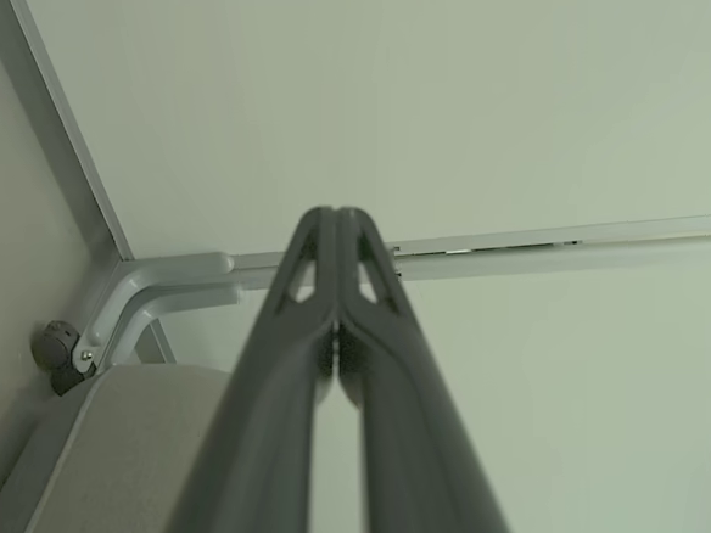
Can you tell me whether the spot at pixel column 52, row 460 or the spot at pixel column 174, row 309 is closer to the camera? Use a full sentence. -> Between the spot at pixel column 52, row 460 and the spot at pixel column 174, row 309, the one closer to the camera is the spot at pixel column 52, row 460.
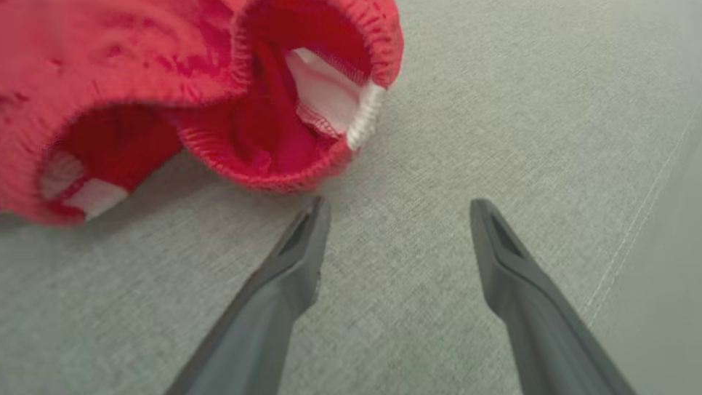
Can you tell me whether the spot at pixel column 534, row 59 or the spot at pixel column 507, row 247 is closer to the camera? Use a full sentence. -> Between the spot at pixel column 534, row 59 and the spot at pixel column 507, row 247, the one closer to the camera is the spot at pixel column 507, row 247.
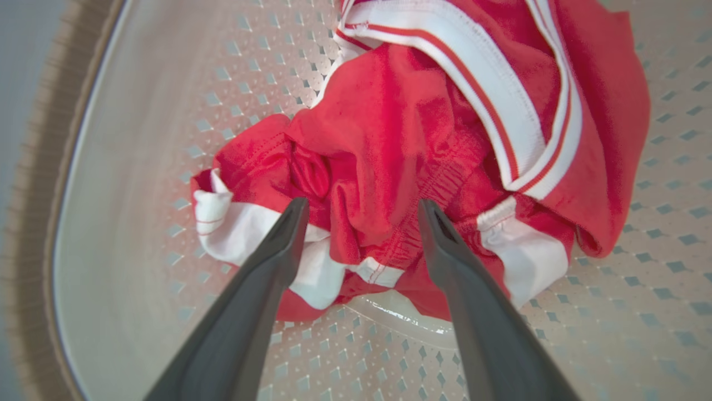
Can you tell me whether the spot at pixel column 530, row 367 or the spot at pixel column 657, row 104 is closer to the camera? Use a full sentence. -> Between the spot at pixel column 530, row 367 and the spot at pixel column 657, row 104, the one closer to the camera is the spot at pixel column 530, row 367.
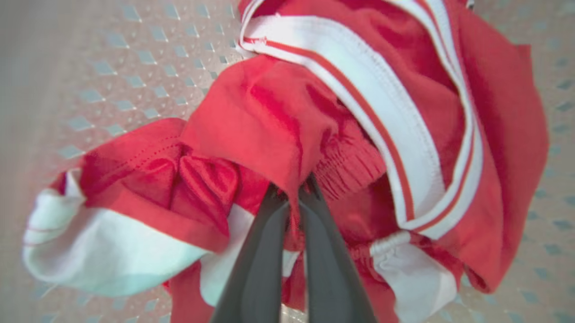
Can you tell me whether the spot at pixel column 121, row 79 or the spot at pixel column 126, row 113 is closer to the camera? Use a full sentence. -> Between the spot at pixel column 121, row 79 and the spot at pixel column 126, row 113, the one closer to the camera is the spot at pixel column 121, row 79.
